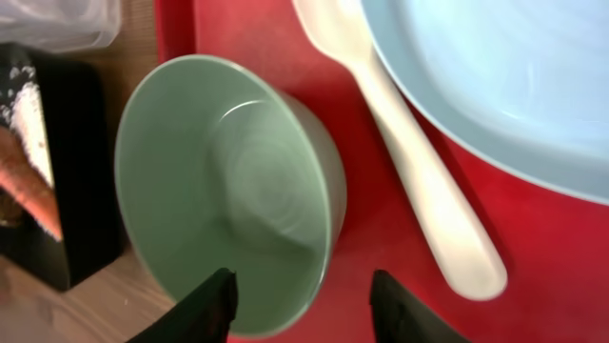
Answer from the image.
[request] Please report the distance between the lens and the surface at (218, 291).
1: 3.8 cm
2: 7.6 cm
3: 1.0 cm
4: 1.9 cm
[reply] 2
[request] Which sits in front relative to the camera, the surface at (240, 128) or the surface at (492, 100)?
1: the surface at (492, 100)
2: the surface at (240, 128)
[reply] 1
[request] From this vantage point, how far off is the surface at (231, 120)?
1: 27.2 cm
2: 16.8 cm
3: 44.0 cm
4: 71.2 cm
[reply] 2
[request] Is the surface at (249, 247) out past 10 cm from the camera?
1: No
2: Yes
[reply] 2
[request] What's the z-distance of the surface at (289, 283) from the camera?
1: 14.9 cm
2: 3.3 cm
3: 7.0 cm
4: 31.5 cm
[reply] 1
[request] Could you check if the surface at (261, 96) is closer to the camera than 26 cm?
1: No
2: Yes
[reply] 2
